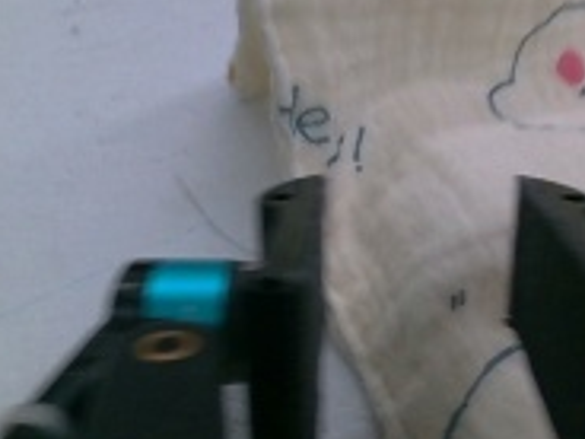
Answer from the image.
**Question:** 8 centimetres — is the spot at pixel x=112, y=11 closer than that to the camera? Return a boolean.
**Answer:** False

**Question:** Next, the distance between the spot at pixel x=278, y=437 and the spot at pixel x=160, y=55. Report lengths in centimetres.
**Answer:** 12.2 centimetres

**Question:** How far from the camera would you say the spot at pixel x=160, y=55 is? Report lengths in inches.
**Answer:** 6.9 inches

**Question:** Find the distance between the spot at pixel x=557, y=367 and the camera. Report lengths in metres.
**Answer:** 0.083 metres

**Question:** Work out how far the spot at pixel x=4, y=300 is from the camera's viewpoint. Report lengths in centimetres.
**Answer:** 13.7 centimetres

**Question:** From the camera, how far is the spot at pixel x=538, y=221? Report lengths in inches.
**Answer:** 3.5 inches

